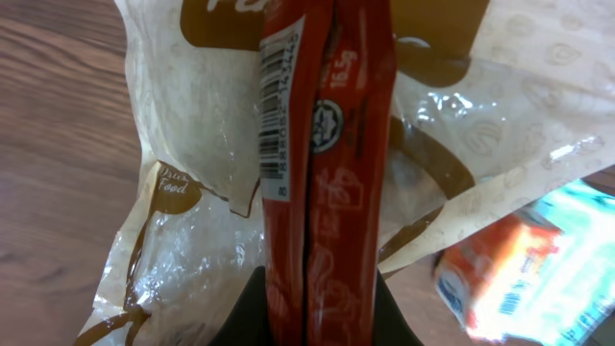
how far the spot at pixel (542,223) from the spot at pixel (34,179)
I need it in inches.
12
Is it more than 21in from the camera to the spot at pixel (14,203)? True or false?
False
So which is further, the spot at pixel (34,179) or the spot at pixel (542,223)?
spot at pixel (34,179)
